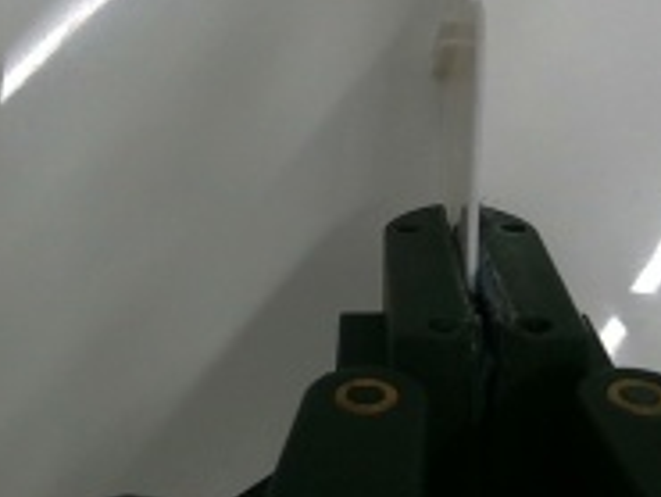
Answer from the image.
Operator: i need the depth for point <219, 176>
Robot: 171 millimetres.
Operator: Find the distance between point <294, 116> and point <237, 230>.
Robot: 28 millimetres.
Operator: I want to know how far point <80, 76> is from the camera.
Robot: 173 millimetres.
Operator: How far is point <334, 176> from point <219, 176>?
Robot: 25 millimetres.
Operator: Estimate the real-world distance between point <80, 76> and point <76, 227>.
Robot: 33 millimetres.
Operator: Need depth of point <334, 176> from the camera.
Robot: 171 millimetres.
